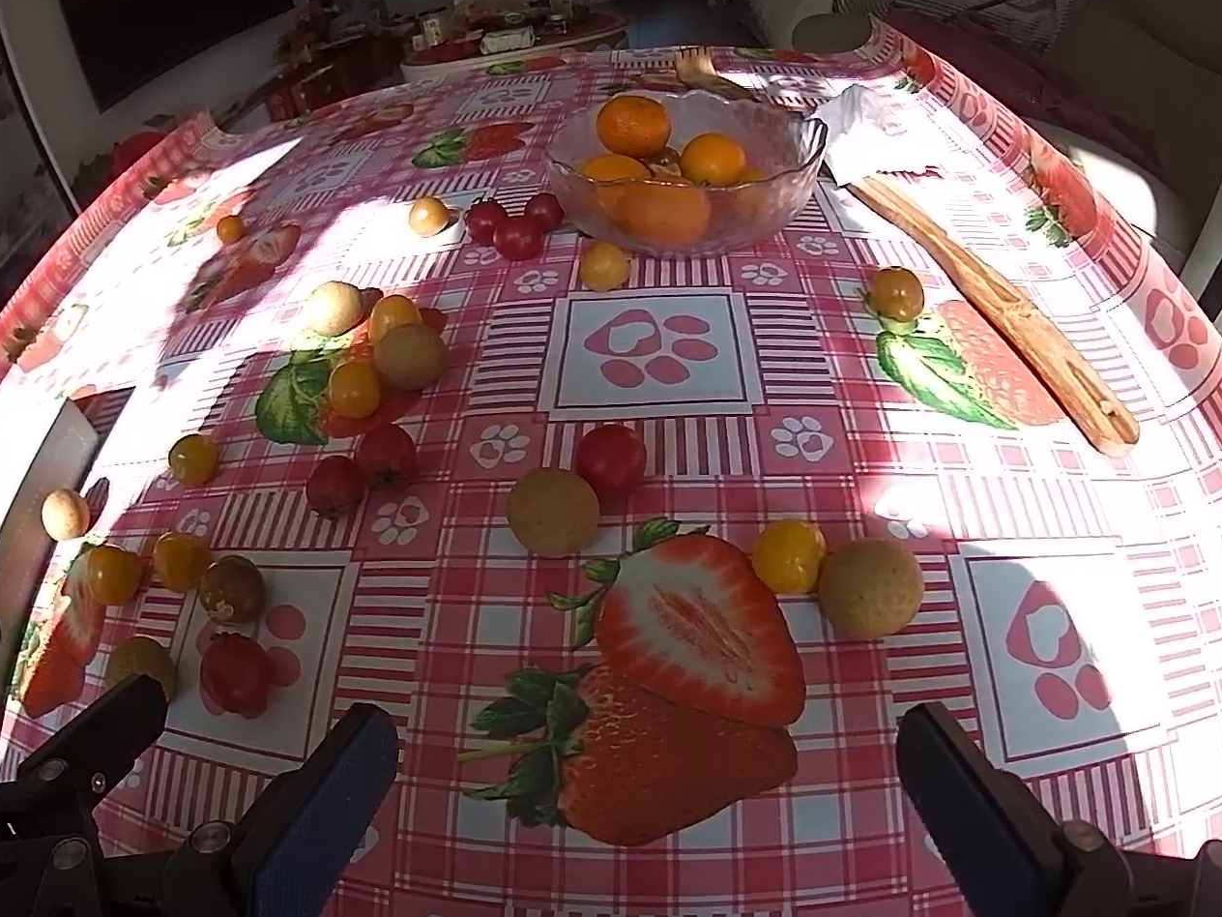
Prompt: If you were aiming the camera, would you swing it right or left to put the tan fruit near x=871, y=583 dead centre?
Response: Right

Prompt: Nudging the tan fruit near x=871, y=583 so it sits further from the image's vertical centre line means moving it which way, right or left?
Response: Right

